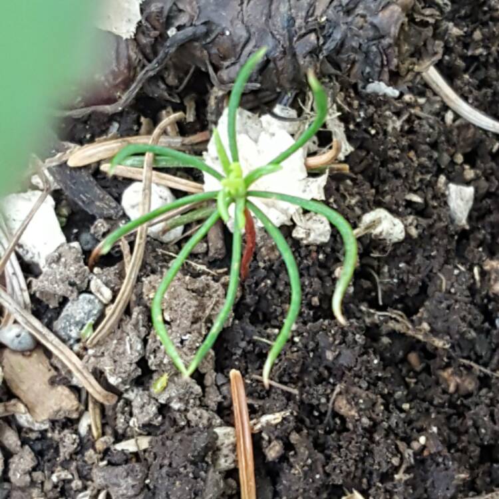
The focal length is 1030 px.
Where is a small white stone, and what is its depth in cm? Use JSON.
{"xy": [261, 154], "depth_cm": 10.7}
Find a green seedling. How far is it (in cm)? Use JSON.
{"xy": [242, 203], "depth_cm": 9.2}
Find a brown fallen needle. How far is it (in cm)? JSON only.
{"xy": [138, 242], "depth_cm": 10.7}
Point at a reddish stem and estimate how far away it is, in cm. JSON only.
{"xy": [248, 244], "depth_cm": 10.2}
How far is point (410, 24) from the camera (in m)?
0.101
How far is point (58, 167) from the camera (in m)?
0.109
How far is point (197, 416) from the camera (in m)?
0.104
